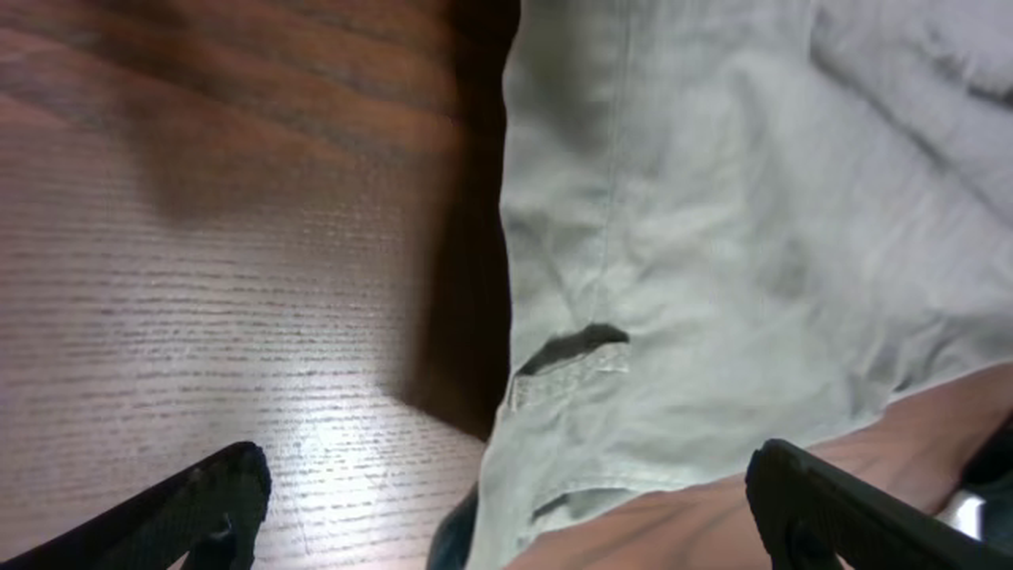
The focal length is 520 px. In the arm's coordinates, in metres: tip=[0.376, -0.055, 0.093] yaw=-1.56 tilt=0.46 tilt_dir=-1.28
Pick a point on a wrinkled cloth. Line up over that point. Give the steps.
Wrinkled cloth: at (757, 205)
Where the gripper would land: (381, 291)
Offset right in the picture ≈ 0.182 m
Offset up in the picture ≈ 0.020 m
Picture right, in the arm's axes = (cos(yaw), sin(yaw)) = (cos(-1.56), sin(-1.56)) = (0.011, -1.000)
Picture up, in the arm's axes = (-sin(yaw), cos(yaw)) = (1.000, 0.011)
Move = offset right × picture right + offset up × picture up = 0.182 × (0.011, -1.000) + 0.020 × (1.000, 0.011) = (0.022, -0.182) m
Target = tip + move = (0.376, -0.055) + (0.022, -0.182) = (0.398, -0.237) m
Distance to move = √(0.022² + (-0.182)²) = 0.183 m
Lined up already (within 0.02 m)? 0.183 ≥ 0.02, so no
